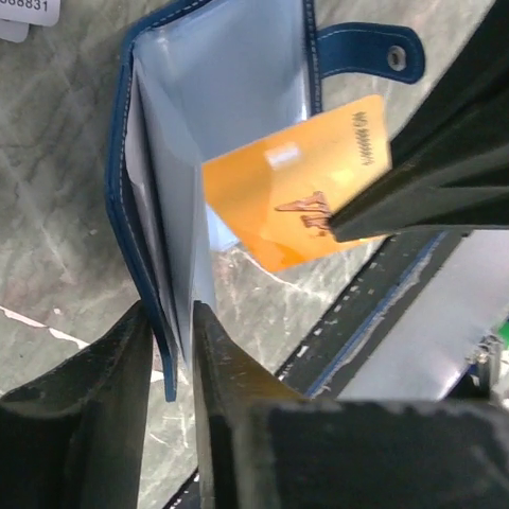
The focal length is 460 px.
- To stop the orange-gold credit card near (287, 179) from being pushed sideways into the white card near (10, 31), which side of the orange-gold credit card near (287, 179) should a stopper go on, right or left, as the camera sees it?
= left
- Does nudging the white card near (10, 31) on its right side, as the camera sees it, move it closer or farther, relative to the wallet?
= farther
